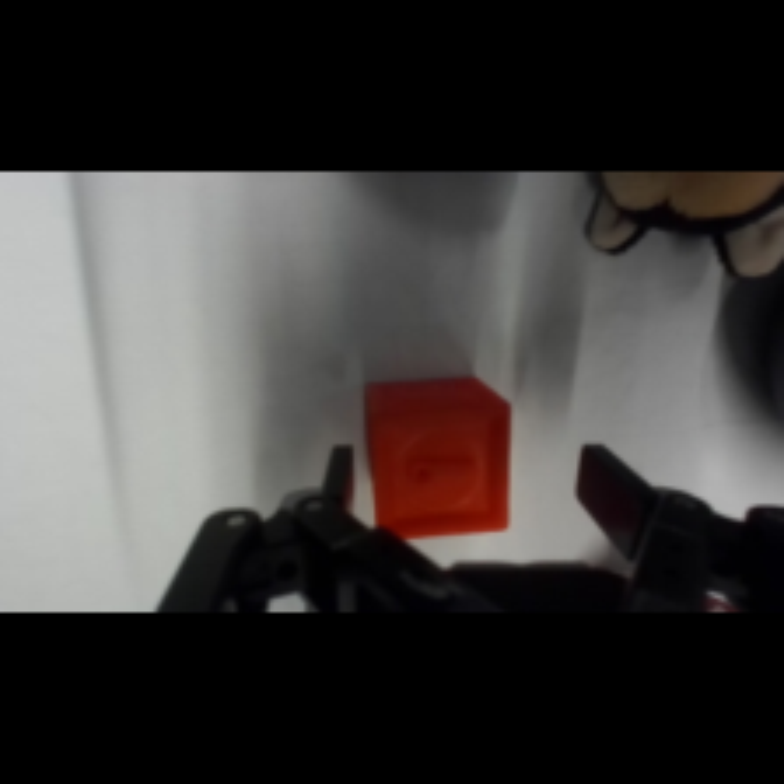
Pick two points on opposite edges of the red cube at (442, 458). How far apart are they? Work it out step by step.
True size ≈ 5.4 cm
Edge pixels: (369, 458), (505, 458)
Size in the image = 505 - 369 = 136 px
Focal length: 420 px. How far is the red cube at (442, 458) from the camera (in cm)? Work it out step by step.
Depth = focal length · true size / size in the image = 420 · 5.4 / 136 = 16.7 cm
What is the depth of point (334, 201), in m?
0.186
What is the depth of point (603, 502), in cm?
13.4
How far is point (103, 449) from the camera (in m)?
0.208
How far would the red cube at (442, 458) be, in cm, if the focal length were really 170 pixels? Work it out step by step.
Depth = focal length · true size / size in the image = 170 · 5.4 / 136 = 6.8 cm
